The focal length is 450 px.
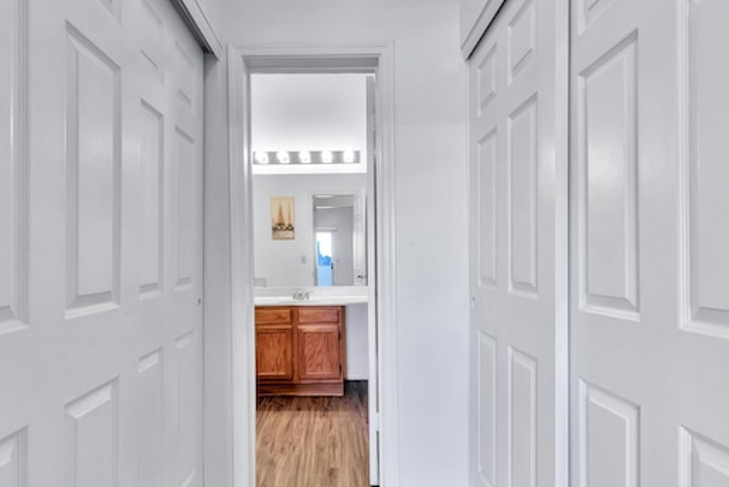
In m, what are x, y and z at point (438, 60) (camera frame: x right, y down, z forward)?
(0.30, -0.76, 1.93)

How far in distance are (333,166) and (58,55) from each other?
314 cm

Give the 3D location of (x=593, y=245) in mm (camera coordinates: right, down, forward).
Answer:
(518, 7, 1056)

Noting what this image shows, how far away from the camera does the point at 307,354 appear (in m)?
3.50

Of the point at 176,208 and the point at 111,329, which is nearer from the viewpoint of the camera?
the point at 111,329

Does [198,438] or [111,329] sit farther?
[198,438]

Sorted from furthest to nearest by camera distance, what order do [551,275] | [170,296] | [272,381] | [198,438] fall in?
[272,381], [198,438], [170,296], [551,275]

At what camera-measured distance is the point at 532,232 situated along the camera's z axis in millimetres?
1302

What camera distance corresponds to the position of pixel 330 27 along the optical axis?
1.93 metres

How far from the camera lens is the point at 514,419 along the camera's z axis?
4.62 feet

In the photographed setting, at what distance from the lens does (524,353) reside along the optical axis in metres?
1.34

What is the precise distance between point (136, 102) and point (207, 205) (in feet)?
2.33

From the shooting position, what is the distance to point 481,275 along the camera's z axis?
1741mm

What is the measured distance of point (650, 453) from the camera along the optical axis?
847 millimetres

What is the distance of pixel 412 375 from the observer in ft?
6.08

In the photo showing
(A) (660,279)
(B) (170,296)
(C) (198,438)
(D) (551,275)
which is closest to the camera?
(A) (660,279)

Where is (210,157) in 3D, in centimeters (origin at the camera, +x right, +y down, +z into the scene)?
(-64, -35, 184)

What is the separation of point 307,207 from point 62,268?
308 centimetres

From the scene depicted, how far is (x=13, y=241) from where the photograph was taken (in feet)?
2.28

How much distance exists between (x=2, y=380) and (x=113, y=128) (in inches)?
24.1

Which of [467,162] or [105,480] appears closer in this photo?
[105,480]

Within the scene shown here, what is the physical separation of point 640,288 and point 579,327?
0.79 feet

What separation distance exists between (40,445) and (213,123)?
1.40 meters
